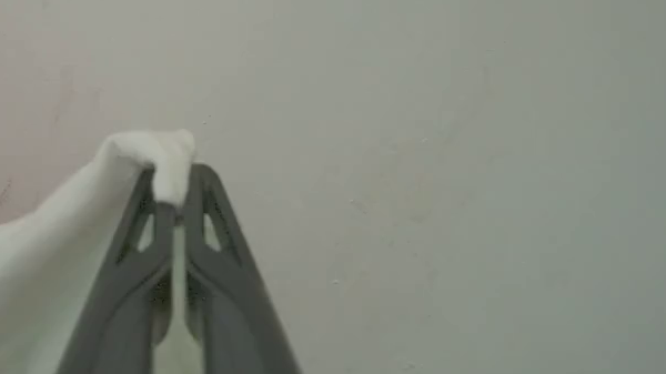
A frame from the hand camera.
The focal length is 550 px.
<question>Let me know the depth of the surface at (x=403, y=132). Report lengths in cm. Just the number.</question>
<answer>33.4</answer>
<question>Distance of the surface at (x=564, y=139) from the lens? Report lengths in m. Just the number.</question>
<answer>0.356</answer>
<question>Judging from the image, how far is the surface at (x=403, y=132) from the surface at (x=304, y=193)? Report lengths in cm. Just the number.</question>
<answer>6.6</answer>
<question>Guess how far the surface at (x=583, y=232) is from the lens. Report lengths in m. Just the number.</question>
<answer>0.387</answer>
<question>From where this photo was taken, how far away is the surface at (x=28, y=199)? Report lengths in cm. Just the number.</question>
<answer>30.6</answer>
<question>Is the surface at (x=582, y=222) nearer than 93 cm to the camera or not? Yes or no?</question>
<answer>Yes</answer>
